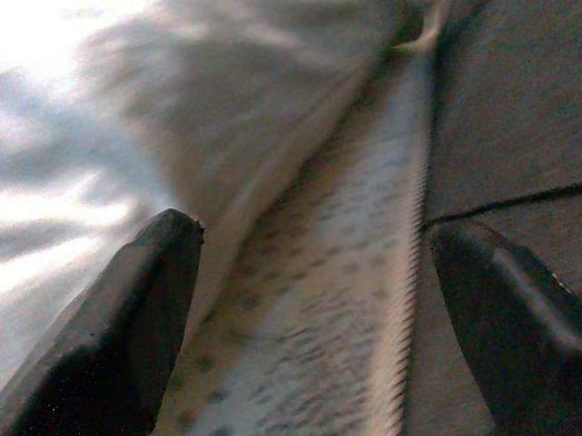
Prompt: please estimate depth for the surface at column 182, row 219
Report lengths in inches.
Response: 3.6 in

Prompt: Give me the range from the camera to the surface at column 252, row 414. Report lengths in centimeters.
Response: 17.2 cm

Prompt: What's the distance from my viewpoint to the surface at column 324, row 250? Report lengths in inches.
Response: 9.6 in

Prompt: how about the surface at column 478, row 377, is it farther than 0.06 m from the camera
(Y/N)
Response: Y

